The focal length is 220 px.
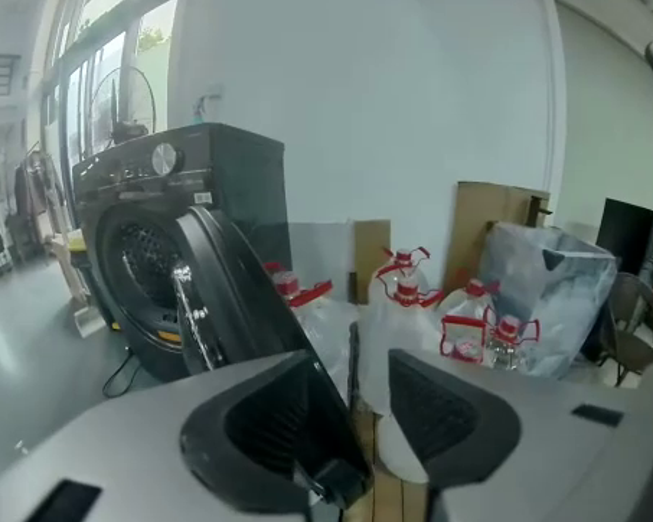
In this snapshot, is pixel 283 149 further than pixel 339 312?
Yes

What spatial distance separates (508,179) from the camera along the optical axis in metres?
0.924

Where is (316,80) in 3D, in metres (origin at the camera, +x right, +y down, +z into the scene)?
(-0.073, -0.917, 0.898)

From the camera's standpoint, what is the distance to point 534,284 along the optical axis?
2.141 ft

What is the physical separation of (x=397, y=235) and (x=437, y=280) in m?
0.401

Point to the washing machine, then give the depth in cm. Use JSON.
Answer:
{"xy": [156, 237], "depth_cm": 46.9}

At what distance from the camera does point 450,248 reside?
1.135 meters

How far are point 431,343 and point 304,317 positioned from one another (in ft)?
1.148

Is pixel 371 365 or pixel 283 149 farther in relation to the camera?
pixel 283 149

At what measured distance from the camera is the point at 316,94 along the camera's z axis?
930 mm

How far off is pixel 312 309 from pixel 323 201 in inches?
31.73

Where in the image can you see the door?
[237,290]

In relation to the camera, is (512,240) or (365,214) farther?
(365,214)

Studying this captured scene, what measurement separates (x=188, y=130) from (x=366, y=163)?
0.869 metres

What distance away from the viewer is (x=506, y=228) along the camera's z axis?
0.894 metres

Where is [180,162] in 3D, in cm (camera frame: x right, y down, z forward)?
(-30.5, -19.6, 38.3)

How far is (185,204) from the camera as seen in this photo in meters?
0.421

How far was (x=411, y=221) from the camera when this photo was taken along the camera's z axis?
1.121 meters

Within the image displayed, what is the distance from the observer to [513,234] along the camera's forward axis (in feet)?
2.666
